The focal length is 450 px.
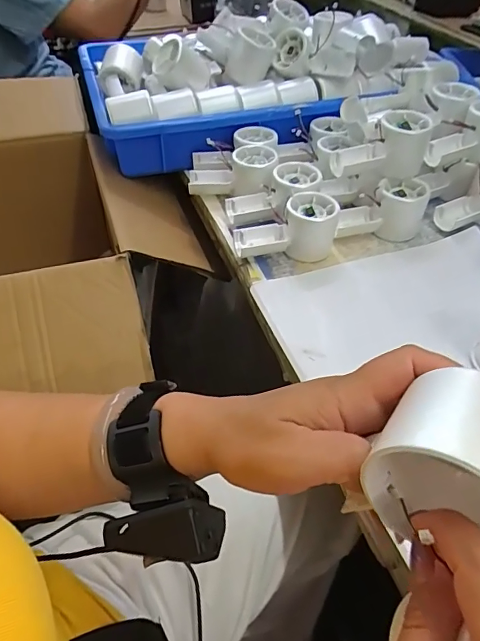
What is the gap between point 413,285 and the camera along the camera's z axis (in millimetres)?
488

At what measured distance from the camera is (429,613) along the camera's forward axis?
159 mm

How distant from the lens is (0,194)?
0.681 metres

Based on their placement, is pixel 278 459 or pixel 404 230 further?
pixel 404 230

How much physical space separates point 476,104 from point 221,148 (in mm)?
322

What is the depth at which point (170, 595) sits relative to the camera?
385mm

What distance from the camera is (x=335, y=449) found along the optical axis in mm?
195

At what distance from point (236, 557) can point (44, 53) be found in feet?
4.099

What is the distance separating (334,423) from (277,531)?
28.4cm

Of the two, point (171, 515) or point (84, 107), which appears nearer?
point (171, 515)

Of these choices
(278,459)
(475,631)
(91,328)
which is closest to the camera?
(475,631)

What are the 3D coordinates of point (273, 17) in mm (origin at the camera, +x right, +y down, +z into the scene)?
(48, -437, 650)

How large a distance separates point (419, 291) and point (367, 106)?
0.981ft

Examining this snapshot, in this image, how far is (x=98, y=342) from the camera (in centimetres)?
46.6

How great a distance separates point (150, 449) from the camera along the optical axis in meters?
0.249

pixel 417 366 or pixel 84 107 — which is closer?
pixel 417 366

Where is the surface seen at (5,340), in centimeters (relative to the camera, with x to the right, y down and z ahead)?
(-23.2, 2.0, 44.7)

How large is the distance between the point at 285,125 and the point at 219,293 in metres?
0.537

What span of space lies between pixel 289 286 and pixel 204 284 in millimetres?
642

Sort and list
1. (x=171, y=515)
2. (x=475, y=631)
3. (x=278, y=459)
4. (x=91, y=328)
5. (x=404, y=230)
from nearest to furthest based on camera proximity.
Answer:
(x=475, y=631)
(x=278, y=459)
(x=171, y=515)
(x=91, y=328)
(x=404, y=230)

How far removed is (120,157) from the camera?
23.79 inches

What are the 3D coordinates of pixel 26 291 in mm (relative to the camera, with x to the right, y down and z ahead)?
(-218, -29, 459)

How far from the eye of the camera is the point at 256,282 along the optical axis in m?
0.487
